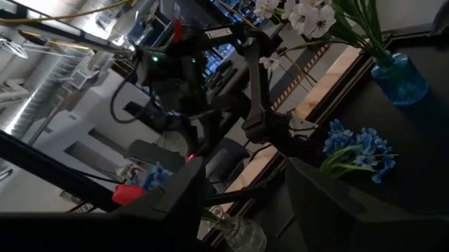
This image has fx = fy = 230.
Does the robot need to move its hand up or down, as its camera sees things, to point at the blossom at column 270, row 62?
Up in the wrist-cam view.
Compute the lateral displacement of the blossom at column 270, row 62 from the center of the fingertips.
Roughly 6 centimeters right for the blossom at column 270, row 62.
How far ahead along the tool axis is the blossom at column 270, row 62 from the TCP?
Approximately 27 centimeters.
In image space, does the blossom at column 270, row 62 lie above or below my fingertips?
In the frame, the blossom at column 270, row 62 is above the fingertips.
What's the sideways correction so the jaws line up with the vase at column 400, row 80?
Probably 30 centimeters right.
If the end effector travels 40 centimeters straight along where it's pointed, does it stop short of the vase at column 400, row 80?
No.
